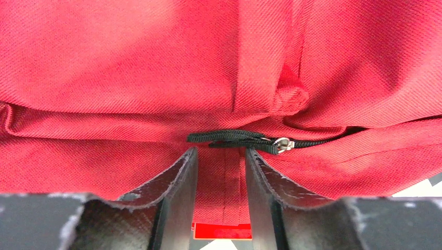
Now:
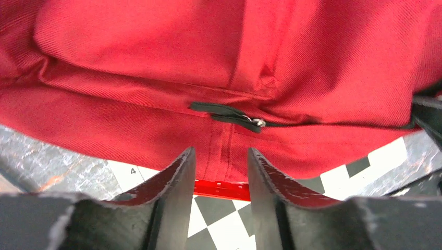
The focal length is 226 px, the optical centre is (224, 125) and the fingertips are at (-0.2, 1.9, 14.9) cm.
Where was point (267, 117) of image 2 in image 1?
[296, 135]
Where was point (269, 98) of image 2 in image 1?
[295, 111]
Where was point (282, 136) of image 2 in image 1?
[320, 155]
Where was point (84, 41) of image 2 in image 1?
[39, 80]
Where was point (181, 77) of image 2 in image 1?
[170, 104]
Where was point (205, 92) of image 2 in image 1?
[205, 117]
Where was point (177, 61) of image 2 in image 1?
[160, 87]
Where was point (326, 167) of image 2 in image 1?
[392, 186]
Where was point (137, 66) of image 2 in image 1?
[112, 100]
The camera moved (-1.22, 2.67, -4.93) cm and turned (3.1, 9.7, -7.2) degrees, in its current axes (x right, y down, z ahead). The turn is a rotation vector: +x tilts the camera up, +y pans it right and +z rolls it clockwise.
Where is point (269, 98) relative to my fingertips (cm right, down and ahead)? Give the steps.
In image 1: (295, 111)
Lens distortion: small
Without the rotation = (295, 111) rotated by (-3.1, -9.7, 7.2) degrees = (255, 130)
Shift in y = 130 - 98 = 32 px
Pixels from centre = 130 - 125 = 5 px
Depth = (focal length * move down - pixels from centre * move ahead) / shift = (226 * 2.67 - 5 * (-4.93)) / 32 = (603.42 - (-24.65)) / 32 = 628.07 / 32 = 19.6 cm
Right of the camera = (x - centre x) * depth / focal length = (269 - 224) * 19.6 / 226 = 3.9 cm
Down from the camera = (y - centre y) * depth / focal length = (98 - 125) * 19.6 / 226 = -2.3 cm
From the fingertips = (right, down, depth) - fingertips = (3.9, -2.3, 19.6) - (-0.2, 1.9, 14.9) = (4.1, -4.2, 4.7) cm
Between the fingers? no
